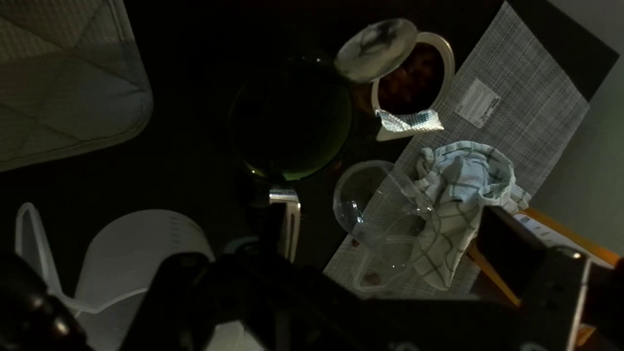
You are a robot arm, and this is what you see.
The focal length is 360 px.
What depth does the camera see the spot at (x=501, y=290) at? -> Around 56.3 cm.
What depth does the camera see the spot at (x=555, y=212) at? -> Around 65.5 cm.
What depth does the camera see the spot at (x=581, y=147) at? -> Around 62.1 cm.
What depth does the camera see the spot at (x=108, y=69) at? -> Around 25.0 cm.
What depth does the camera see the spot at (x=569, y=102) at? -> Around 50.3 cm.
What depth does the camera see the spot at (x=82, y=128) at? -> Around 26.2 cm.
